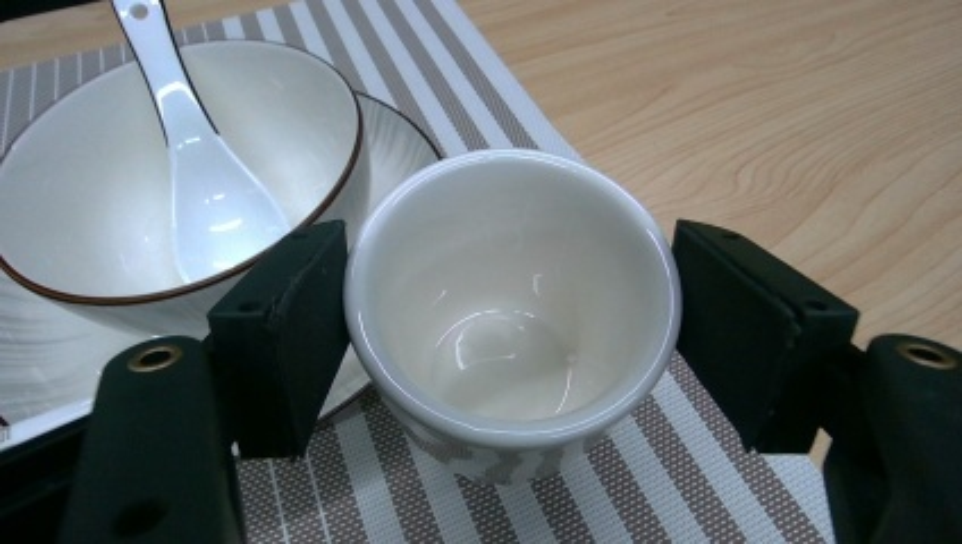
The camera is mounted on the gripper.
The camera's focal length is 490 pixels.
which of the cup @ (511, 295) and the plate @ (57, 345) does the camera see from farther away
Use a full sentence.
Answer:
Between the cup @ (511, 295) and the plate @ (57, 345), the one lying at greater depth is the plate.
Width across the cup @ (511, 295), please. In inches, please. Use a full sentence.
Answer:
The real width of the cup @ (511, 295) is roughly 2.5 inches.
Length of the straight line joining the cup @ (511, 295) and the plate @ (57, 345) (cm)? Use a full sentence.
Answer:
The vector from the cup @ (511, 295) to the plate @ (57, 345) has a length of 18.0 centimeters.
